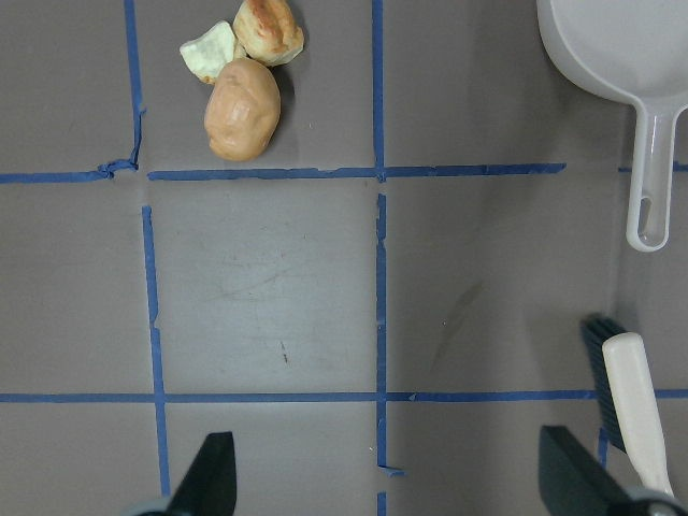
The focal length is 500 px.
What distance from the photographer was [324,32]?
0.481m

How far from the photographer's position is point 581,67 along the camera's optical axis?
1.434ft

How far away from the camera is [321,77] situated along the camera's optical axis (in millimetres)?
488

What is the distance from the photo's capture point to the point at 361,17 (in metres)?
0.478

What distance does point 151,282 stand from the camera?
20.55 inches

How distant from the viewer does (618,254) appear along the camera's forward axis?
1.674ft

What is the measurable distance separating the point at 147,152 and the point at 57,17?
0.151 metres

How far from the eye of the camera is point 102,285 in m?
0.523

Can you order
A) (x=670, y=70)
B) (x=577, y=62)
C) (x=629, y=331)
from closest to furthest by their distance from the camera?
(x=577, y=62) < (x=670, y=70) < (x=629, y=331)

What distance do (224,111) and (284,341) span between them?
0.786 feet

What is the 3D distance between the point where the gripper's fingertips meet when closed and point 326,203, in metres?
0.366

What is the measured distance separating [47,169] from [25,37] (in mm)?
128

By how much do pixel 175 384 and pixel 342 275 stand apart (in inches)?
8.54

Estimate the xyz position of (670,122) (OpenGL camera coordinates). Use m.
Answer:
(0.277, 0.118, -0.426)

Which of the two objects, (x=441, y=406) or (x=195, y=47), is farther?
(x=441, y=406)

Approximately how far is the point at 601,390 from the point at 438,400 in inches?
6.62

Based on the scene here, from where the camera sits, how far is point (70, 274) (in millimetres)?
522

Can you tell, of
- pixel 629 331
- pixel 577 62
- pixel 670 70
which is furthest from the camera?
pixel 629 331

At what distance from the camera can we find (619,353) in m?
0.467

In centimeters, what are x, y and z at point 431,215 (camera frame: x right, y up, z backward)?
(8.6, 4.5, -50.7)

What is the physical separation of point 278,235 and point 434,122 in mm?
193

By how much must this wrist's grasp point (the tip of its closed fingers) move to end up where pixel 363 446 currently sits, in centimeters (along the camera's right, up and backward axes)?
(0.6, -14.8, -38.8)

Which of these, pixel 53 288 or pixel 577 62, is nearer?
pixel 577 62

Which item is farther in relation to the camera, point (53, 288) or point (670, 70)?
point (53, 288)

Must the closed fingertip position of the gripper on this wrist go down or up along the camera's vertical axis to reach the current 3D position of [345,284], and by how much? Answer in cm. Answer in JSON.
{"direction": "up", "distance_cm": 3.2}

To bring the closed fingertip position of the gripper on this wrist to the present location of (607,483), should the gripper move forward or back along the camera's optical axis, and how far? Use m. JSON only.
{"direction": "back", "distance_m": 0.047}

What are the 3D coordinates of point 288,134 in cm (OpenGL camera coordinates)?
(-5.8, 12.5, -49.7)
